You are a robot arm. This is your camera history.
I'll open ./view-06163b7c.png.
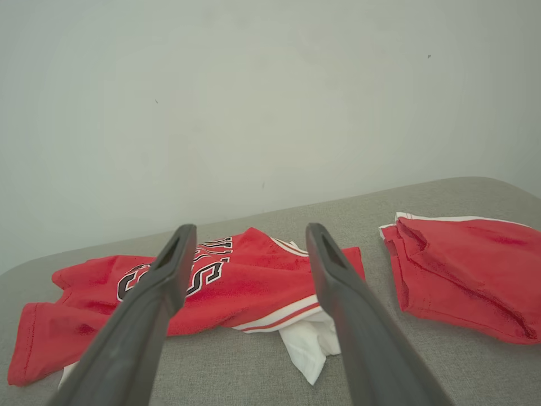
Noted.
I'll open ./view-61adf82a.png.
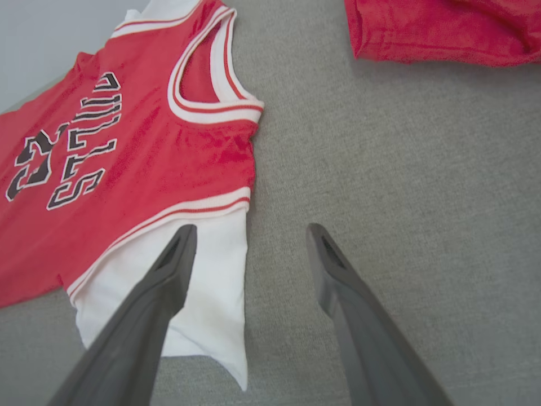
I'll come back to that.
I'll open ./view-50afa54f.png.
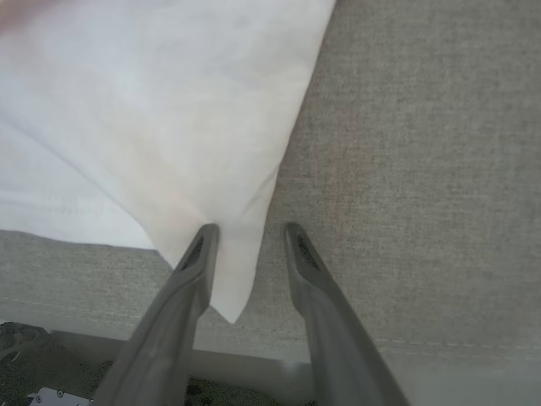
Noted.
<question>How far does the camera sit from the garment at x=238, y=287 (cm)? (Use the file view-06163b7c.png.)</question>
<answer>That's 27 cm.</answer>
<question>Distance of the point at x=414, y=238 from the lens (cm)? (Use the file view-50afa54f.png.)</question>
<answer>Its depth is about 9 cm.</answer>
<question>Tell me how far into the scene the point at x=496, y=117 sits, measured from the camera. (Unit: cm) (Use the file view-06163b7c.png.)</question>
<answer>The camera is 58 cm from the point at x=496, y=117.</answer>
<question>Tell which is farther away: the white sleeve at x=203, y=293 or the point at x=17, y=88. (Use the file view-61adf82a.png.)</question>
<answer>The point at x=17, y=88 lies farther out.</answer>
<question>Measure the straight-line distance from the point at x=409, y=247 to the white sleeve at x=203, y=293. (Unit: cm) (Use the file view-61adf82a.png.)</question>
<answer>Close to 12 cm.</answer>
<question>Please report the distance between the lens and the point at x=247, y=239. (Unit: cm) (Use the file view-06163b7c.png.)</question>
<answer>Roughly 34 cm from the viewpoint.</answer>
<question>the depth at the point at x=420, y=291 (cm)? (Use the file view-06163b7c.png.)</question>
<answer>About 24 cm.</answer>
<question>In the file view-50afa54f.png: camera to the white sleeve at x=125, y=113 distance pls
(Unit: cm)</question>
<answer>The depth is 9 cm.</answer>
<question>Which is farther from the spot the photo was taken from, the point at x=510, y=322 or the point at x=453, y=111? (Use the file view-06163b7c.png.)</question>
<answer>That would be the point at x=453, y=111.</answer>
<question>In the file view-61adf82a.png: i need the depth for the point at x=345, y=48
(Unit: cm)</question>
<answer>21 cm.</answer>
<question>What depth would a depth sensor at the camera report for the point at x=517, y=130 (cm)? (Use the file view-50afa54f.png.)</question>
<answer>It's about 8 cm away.</answer>
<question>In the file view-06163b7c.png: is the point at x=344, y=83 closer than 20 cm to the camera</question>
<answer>nope</answer>
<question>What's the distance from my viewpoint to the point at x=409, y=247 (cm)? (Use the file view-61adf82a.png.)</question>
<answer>15 cm.</answer>
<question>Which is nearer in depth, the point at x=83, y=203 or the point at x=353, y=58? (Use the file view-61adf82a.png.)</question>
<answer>Should be the point at x=353, y=58.</answer>
